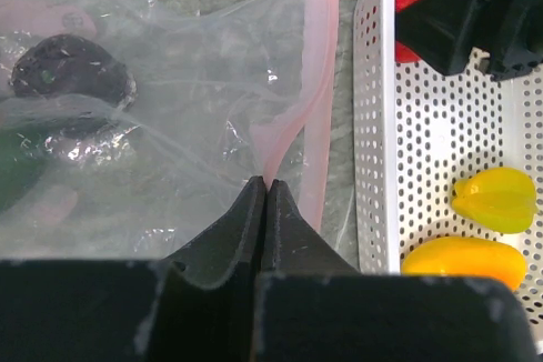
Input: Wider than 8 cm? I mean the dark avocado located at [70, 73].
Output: no
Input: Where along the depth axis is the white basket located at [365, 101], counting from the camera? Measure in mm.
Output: approximately 342 mm
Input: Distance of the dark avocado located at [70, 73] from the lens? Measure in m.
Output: approximately 0.300 m
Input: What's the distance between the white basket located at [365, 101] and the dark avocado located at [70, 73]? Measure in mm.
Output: approximately 217 mm
